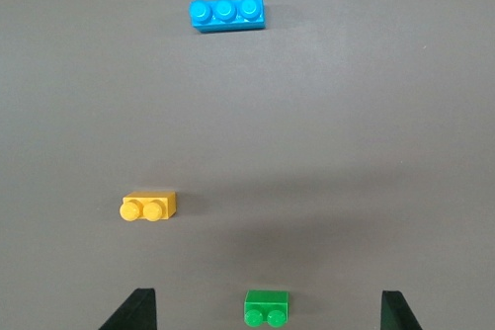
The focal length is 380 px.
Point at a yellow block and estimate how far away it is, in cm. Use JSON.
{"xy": [148, 207], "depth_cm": 52.1}
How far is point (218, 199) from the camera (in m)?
0.572
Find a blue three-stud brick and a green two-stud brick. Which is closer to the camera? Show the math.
Blue three-stud brick: at (227, 11), depth ≈ 48.7 cm
Green two-stud brick: at (269, 307), depth ≈ 55.2 cm
Depths: 48.7 < 55.2
Closer: blue three-stud brick
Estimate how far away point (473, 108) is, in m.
0.556
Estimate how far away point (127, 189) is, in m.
0.569
